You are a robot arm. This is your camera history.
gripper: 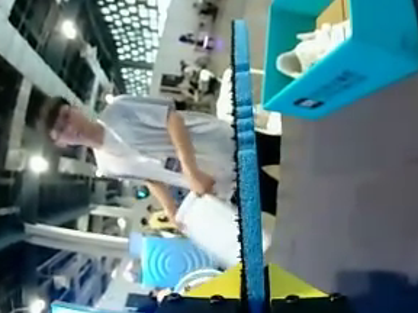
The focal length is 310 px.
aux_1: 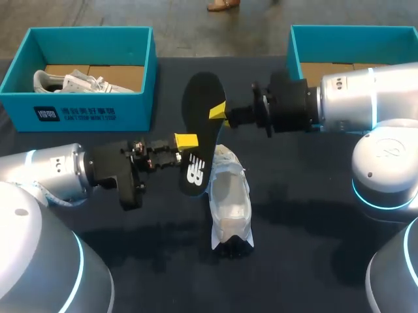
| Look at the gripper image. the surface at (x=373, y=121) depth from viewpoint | 47.4 centimetres |
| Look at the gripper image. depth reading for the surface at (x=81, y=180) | 742.8 centimetres |
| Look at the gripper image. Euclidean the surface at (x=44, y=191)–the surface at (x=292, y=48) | 748.8 centimetres |
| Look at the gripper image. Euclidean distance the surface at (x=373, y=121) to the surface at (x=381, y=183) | 11.4 centimetres |
